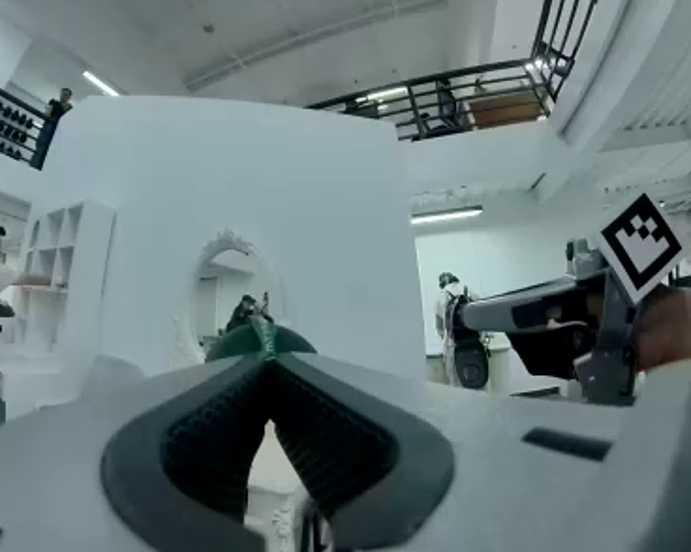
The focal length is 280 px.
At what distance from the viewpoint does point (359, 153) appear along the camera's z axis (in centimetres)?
123.1

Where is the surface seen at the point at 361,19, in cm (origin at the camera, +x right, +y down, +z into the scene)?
(58.6, -443.0, 388.6)

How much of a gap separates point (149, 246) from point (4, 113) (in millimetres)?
3430

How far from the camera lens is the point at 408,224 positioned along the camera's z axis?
115.4 centimetres

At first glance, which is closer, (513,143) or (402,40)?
(513,143)

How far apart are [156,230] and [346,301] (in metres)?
1.200

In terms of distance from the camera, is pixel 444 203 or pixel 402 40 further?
pixel 402 40

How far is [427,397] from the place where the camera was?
83 millimetres

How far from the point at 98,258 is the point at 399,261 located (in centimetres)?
183.3

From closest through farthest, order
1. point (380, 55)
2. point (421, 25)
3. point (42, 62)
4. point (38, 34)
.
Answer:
point (38, 34), point (42, 62), point (421, 25), point (380, 55)

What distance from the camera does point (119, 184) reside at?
157.8 cm

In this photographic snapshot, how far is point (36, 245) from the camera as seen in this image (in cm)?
138.8

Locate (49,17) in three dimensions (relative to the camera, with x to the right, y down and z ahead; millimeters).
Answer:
(-3927, -3561, 1455)

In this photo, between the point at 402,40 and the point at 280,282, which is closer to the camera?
the point at 280,282

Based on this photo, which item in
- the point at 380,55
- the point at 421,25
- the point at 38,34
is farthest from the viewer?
the point at 380,55

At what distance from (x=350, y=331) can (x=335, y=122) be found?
971mm

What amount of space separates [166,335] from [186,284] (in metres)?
0.324

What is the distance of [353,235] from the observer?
118.7cm

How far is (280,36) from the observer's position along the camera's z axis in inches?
155.63

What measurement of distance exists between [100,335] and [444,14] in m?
6.679

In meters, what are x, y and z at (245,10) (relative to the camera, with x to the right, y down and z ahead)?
(-1.407, -4.439, 3.252)

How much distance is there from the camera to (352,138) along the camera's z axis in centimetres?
124.7

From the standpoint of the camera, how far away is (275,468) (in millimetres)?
762
